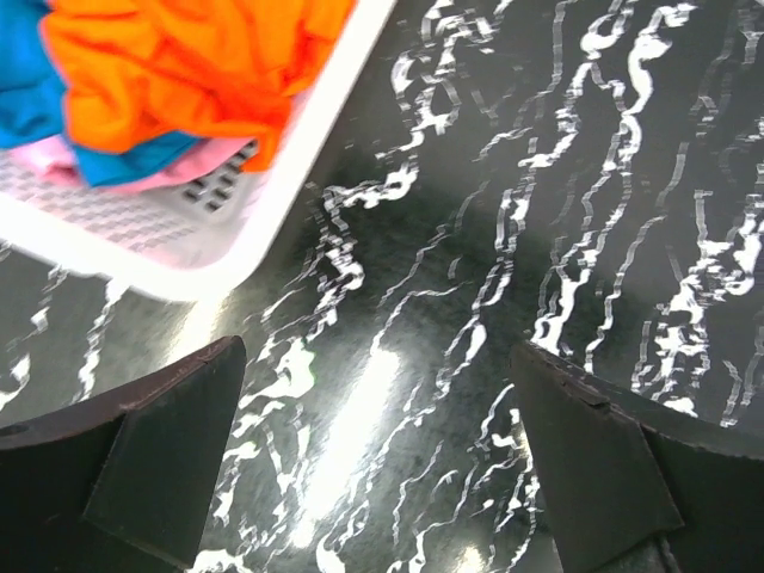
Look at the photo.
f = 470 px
> Along the tool's pointing axis, how far past the tip is the orange cloth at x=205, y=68? Measure in centimeters. Just the number.
15.5
> Determine the left-right offset of the orange cloth from the fingertips. Measure in centimeters. Just the number. Positive means right.
-8.9
